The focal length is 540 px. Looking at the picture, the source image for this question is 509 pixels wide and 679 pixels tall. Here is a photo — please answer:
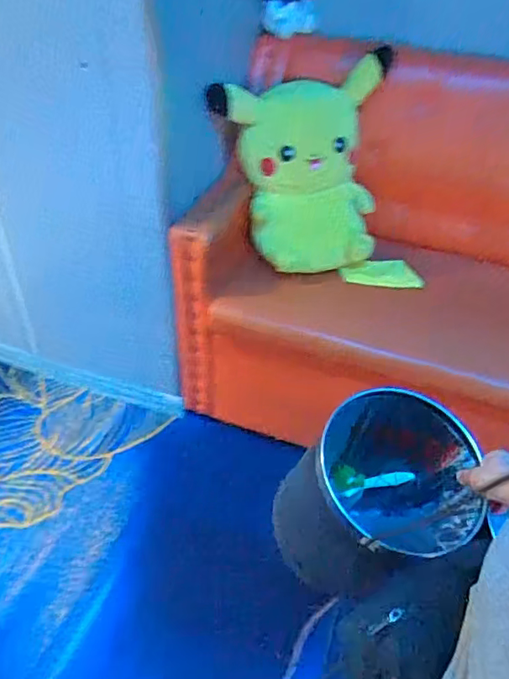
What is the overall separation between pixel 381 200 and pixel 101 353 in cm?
96.7

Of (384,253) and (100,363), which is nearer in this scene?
(384,253)

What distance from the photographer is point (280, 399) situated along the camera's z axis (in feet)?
4.97

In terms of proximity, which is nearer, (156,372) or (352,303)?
(352,303)

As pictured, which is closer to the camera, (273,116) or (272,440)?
(273,116)

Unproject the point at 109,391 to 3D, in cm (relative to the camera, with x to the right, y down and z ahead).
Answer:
(-48.6, 17.3, 181.2)

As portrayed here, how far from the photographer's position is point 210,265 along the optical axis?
1.41 meters

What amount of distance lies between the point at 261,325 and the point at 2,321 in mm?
985

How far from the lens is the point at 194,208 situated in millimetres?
1493

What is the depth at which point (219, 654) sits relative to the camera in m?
1.51

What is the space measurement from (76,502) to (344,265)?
3.268 feet

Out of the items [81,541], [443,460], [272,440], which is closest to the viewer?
[443,460]

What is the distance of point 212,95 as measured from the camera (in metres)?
1.20

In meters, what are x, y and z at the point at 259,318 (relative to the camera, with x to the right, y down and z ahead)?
(0.012, -0.054, 1.374)

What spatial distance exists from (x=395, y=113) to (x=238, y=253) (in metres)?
0.50

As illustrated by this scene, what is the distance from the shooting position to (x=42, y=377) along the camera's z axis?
6.099 feet

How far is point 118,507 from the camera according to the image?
60.10 inches

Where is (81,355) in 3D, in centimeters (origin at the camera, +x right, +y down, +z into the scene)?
(-56.1, 5.3, 174.8)

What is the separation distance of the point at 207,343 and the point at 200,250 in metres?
0.27

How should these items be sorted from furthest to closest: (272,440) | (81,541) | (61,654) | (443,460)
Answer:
(272,440) → (81,541) → (61,654) → (443,460)

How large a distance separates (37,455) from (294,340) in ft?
2.82

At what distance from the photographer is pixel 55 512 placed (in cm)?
149.3

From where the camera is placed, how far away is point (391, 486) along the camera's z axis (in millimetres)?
823
